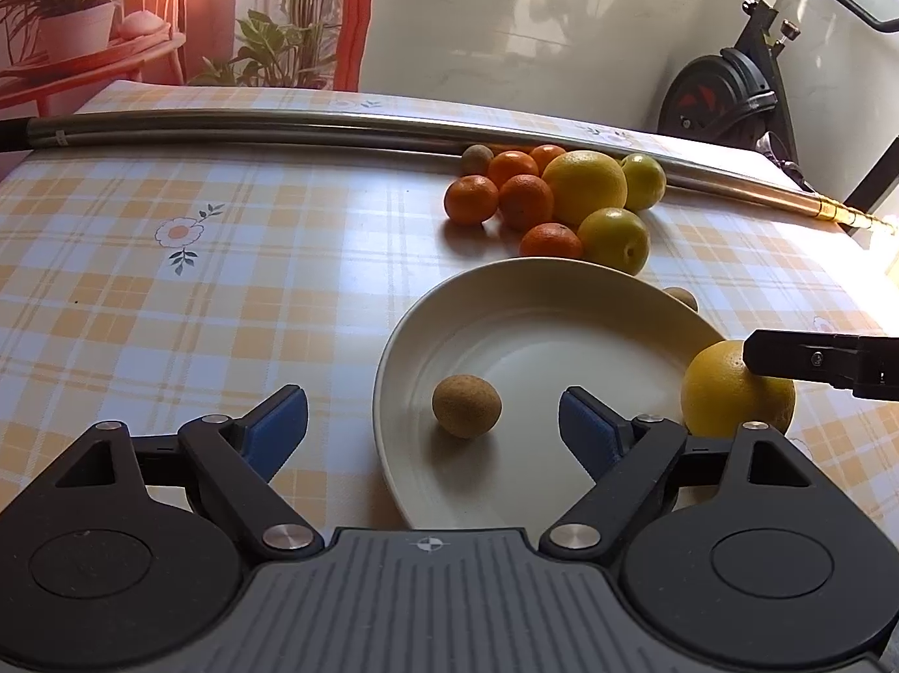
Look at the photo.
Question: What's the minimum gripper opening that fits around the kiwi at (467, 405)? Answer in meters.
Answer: 0.028 meters

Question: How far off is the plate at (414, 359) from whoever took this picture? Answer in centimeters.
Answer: 20.9 centimeters

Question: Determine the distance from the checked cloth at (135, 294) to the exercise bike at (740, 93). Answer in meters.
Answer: 1.365 meters

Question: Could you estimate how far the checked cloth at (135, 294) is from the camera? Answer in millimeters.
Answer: 226 millimeters

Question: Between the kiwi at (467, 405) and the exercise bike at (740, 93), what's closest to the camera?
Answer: the kiwi

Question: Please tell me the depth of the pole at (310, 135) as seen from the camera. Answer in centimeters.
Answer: 35.9 centimeters

